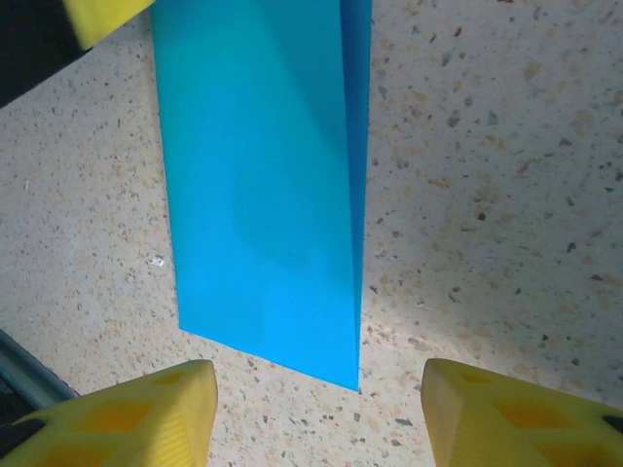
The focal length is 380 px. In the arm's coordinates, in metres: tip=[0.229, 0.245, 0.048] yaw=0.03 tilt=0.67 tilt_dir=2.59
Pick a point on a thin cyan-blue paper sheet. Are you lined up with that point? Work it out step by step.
Thin cyan-blue paper sheet: pixel (263, 78)
Spot straight below the gripper: (384, 330)
Error right in the image: about -0.045 m
Error up in the image: about 0.087 m
Image right, in the arm's axes = (cos(yaw), sin(yaw)) = (cos(0.03), sin(0.03)) = (1.000, 0.030)
Image up, in the arm's axes = (-sin(yaw), cos(yaw)) = (-0.030, 1.000)
Move = error right * image right + error up * image up = -0.045 * (1.000, 0.030) + 0.087 * (-0.030, 1.000) = (-0.048, 0.086) m
Target = tip + move = (0.229, 0.245) + (-0.048, 0.086) = (0.181, 0.331) m
Distance to move = sqrt((-0.048)^2 + 0.086^2) = 0.098 m
Lined up (within 0.02 m)? 0.098 >= 0.02, so no
